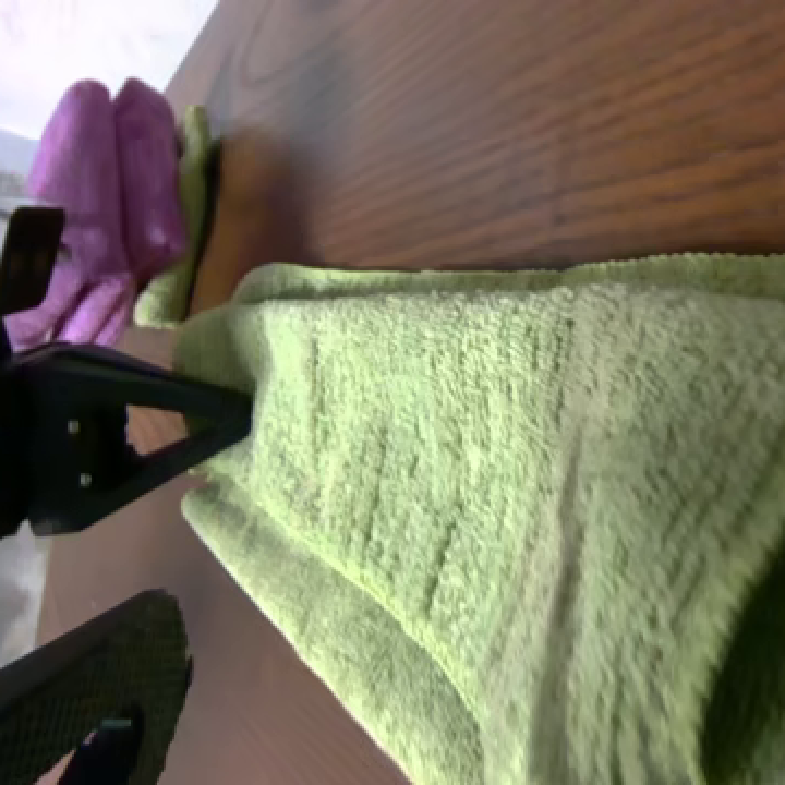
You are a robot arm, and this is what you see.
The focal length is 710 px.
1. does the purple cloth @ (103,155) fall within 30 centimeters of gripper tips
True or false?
False.
